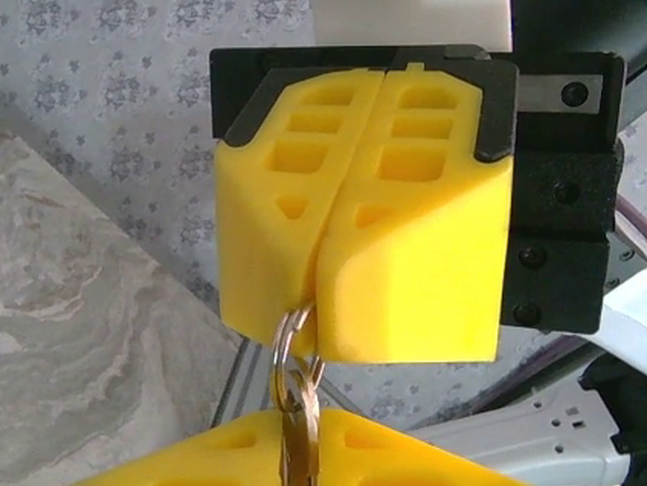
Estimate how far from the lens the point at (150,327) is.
23.9 in
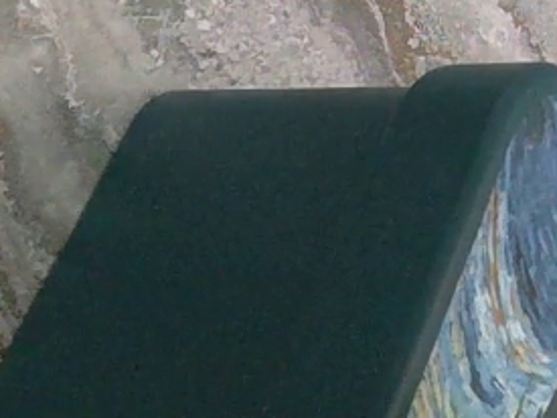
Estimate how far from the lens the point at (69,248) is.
5.1 in
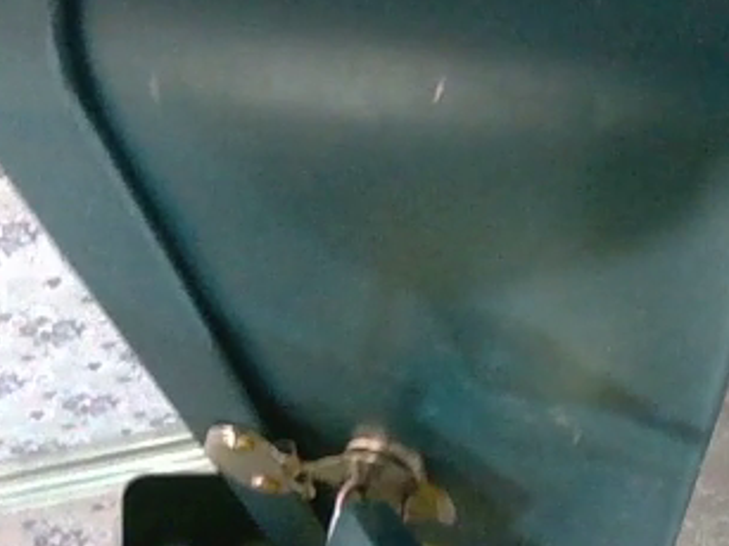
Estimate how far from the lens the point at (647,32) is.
2.4 in
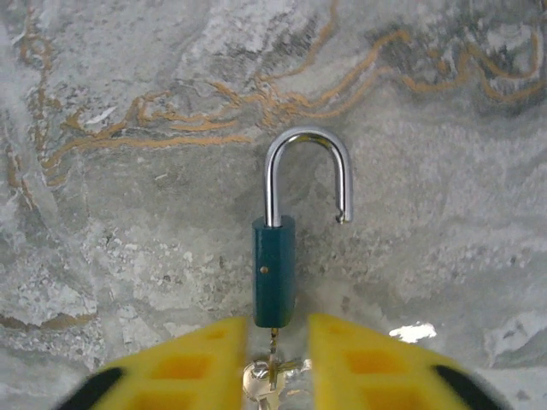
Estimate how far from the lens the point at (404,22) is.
3.5 in
